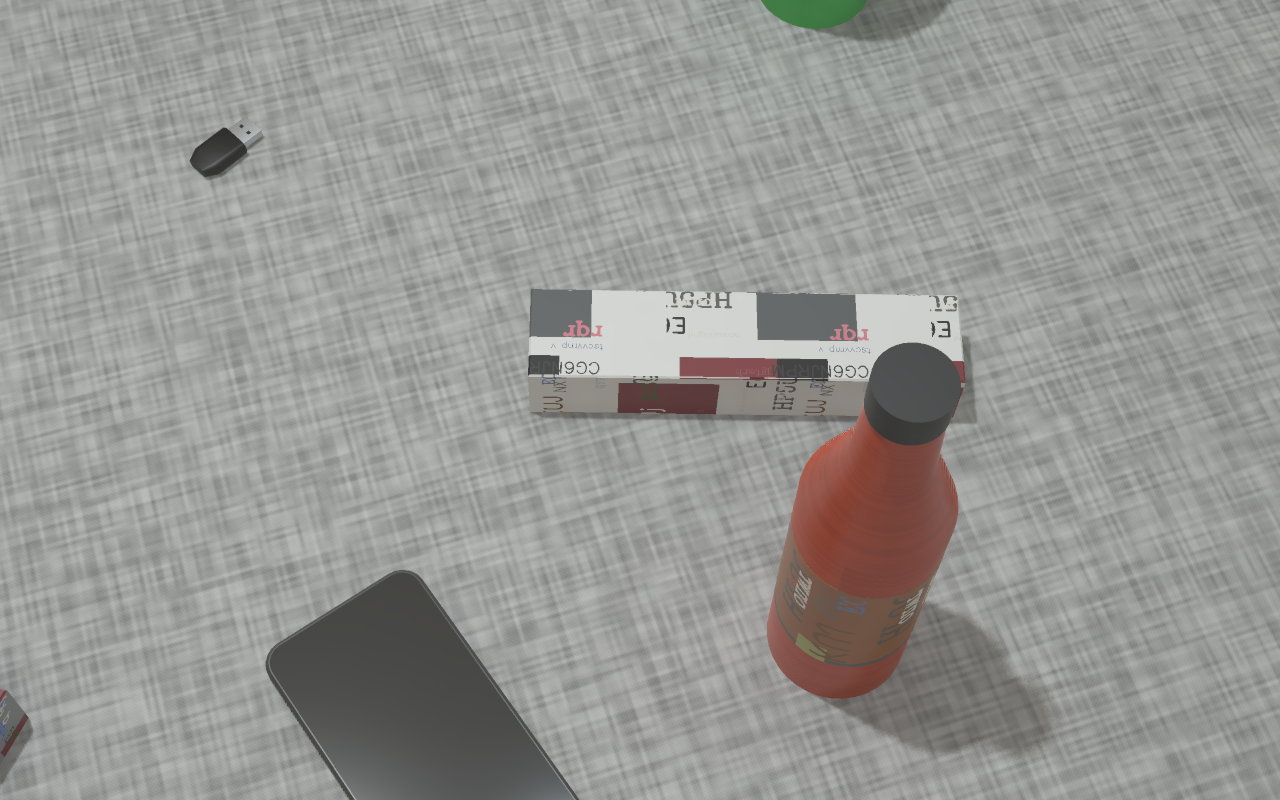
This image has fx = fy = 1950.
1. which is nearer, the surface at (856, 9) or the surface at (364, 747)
The surface at (364, 747) is closer to the camera.
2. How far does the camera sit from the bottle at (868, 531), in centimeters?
About 69.7 centimetres from the camera.
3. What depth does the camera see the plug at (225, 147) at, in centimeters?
94.7 centimetres, roughly.
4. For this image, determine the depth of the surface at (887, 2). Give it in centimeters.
Approximately 100.9 centimetres.
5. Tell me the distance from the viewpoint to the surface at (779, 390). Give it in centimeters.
It's roughly 87.4 centimetres from the lens.
